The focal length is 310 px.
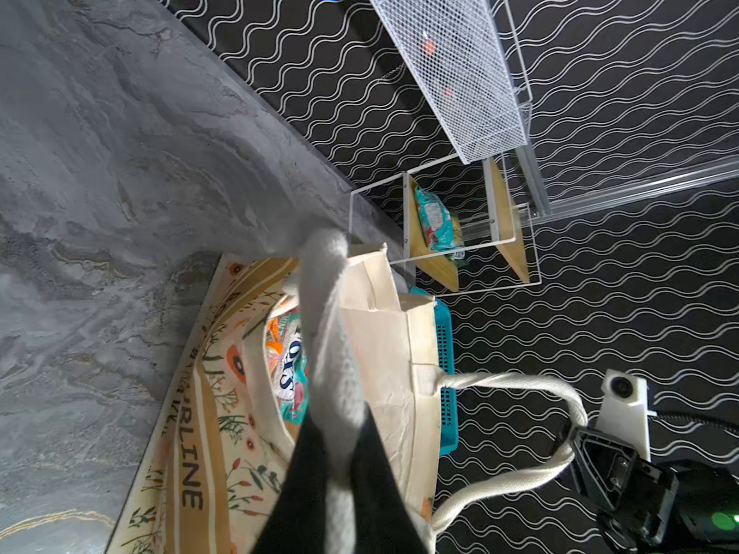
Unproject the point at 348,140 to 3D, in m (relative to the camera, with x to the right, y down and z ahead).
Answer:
(-0.049, -0.284, 0.669)

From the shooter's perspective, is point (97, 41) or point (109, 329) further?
point (97, 41)

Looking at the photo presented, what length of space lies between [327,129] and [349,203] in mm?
197

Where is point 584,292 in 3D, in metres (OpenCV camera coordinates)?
(0.565, 0.036, 0.869)

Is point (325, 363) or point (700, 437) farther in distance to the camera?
point (700, 437)

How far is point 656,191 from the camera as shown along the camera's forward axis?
83.0 cm

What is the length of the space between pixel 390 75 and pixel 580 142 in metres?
0.46

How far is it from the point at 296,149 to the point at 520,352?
30.56 inches

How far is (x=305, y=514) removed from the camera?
5.8 centimetres

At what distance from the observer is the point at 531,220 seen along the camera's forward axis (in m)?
0.95

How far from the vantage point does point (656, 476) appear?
0.33m

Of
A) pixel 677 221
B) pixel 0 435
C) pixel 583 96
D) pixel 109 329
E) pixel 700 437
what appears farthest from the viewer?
pixel 677 221

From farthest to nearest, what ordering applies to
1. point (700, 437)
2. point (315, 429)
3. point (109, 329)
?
point (700, 437), point (109, 329), point (315, 429)

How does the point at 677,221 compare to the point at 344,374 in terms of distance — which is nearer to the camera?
the point at 344,374

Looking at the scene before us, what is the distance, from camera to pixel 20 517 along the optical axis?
0.855ft

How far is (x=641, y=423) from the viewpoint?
0.36m

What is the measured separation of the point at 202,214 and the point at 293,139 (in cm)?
29.0

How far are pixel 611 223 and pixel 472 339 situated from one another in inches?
18.54

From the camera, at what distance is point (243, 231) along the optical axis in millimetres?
511

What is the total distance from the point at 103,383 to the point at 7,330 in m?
0.10

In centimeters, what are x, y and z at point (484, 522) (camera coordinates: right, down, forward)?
(27.7, 56.3, 81.4)

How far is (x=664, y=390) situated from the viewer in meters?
0.74

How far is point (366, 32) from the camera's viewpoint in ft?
1.58
